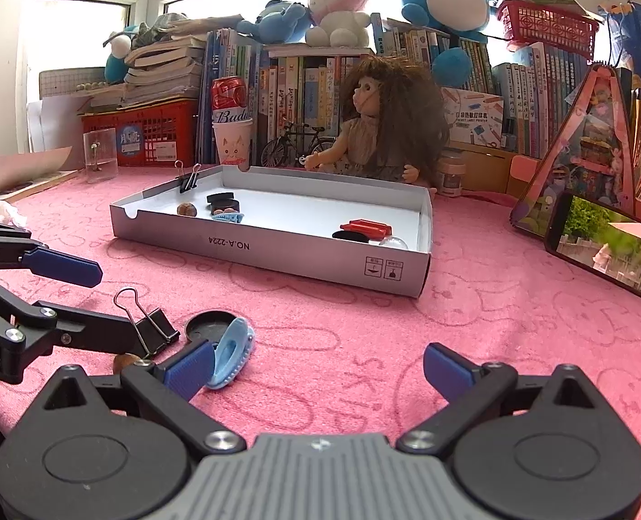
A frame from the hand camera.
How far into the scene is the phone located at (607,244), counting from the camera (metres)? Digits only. 0.279
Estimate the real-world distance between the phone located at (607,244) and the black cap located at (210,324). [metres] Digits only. 0.402
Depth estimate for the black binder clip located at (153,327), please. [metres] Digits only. 0.172
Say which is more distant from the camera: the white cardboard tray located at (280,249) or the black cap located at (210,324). white cardboard tray
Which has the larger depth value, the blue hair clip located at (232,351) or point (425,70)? point (425,70)
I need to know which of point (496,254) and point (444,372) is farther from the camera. point (496,254)
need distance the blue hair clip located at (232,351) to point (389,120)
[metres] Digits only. 0.413
